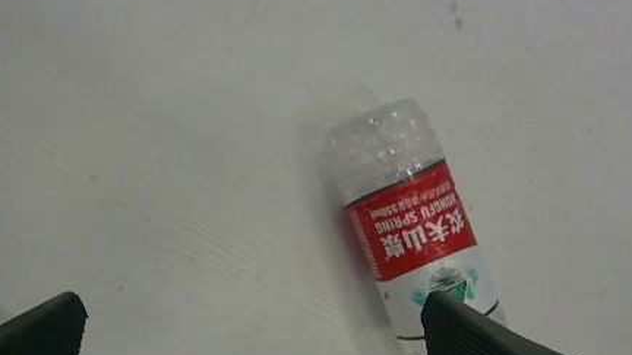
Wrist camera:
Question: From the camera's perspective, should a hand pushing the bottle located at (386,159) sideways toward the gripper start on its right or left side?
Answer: right

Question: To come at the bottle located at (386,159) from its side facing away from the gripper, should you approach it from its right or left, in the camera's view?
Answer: right

